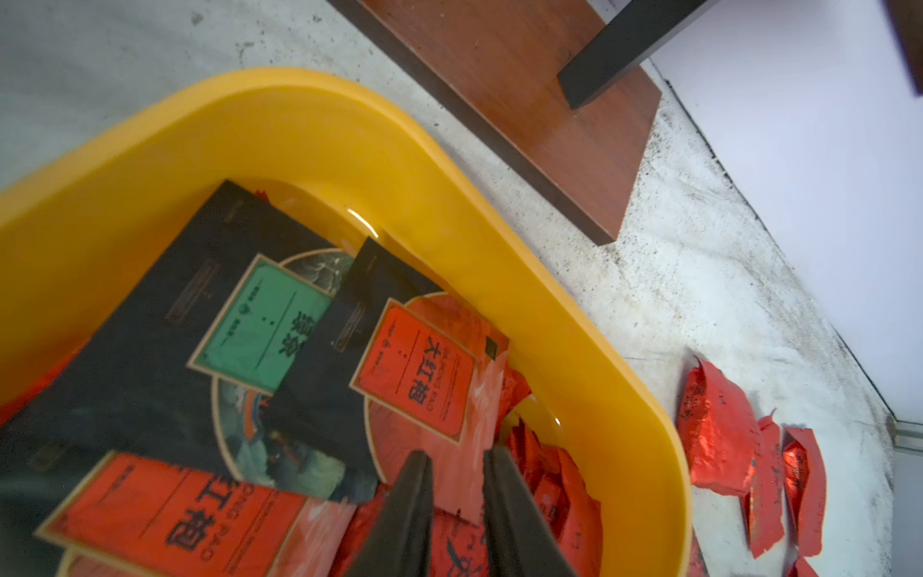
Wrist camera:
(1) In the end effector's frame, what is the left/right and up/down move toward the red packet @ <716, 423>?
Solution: To center the red packet @ <716, 423> on the tool axis, the gripper moves 188 mm right and 103 mm down.
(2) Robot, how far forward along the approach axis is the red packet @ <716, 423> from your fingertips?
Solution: Roughly 106 mm ahead of the tips.
